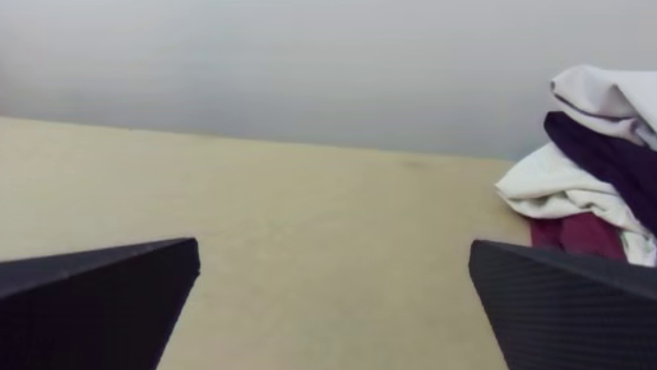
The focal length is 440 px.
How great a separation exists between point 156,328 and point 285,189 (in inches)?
15.06

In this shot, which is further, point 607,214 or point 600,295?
point 607,214

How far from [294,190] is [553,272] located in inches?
15.88

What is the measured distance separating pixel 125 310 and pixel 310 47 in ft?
2.093

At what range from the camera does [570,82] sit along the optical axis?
1.101ft

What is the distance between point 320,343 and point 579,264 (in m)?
0.219

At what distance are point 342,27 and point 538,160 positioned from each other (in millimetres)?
381

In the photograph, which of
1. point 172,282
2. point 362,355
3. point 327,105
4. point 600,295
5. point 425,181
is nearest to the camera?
point 600,295

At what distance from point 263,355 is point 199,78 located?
59.8cm

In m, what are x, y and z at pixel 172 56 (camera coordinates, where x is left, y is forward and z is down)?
(0.284, 0.737, -0.228)

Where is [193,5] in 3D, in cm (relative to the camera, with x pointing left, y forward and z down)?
(23.7, 68.8, -30.5)

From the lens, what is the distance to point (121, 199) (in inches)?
17.38

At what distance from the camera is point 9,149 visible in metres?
0.580

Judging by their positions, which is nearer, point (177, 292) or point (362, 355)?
point (177, 292)

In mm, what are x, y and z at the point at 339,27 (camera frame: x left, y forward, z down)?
(-17, 640, -240)

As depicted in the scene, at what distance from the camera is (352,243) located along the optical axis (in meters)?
0.372

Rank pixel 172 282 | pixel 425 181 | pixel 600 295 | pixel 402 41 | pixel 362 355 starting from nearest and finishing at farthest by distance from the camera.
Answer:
pixel 600 295
pixel 172 282
pixel 362 355
pixel 425 181
pixel 402 41

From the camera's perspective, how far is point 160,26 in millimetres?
720

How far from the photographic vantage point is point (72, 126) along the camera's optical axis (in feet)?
2.254

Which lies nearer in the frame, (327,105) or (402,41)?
(402,41)

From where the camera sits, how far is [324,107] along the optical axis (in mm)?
700

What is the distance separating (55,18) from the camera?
0.779 meters

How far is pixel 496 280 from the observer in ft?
0.305
